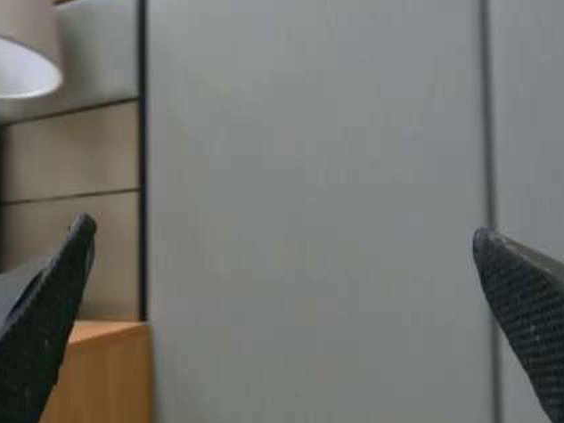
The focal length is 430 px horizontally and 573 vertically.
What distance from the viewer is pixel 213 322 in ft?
2.321

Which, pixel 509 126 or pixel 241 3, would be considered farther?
pixel 241 3

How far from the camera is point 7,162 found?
847 millimetres

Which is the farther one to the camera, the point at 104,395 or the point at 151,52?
the point at 151,52

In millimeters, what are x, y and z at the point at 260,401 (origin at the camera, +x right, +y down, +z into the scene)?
(-35, 229, 680)

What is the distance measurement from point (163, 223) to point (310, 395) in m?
0.329

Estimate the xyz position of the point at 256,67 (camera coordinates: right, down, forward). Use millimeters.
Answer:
(-43, -172, 702)

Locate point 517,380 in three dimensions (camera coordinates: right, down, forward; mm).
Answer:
(311, 169, 581)

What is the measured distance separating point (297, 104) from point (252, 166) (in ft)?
0.331

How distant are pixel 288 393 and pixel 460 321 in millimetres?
263

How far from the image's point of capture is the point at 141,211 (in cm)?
75.5

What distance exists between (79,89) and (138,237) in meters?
0.245

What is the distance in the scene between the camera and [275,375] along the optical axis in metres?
0.674

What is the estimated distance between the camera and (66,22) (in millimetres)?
809

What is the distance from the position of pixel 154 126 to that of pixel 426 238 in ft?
1.533

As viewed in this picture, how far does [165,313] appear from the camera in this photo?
735 millimetres

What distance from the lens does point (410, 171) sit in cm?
63.1

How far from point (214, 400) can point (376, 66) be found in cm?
47.0

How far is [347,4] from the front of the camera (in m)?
0.663

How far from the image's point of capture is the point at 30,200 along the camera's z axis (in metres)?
0.826
